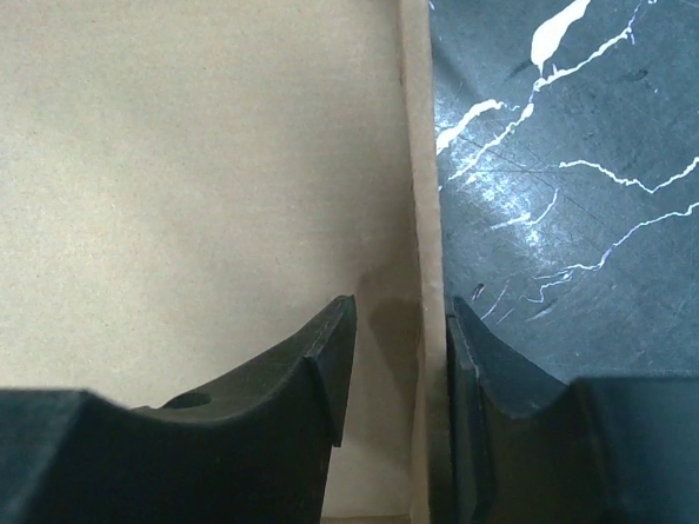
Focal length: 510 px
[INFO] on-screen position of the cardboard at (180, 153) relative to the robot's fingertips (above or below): above
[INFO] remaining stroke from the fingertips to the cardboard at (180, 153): 4 cm
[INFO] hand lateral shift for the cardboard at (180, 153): 7 cm to the left
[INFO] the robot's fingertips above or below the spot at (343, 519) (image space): above
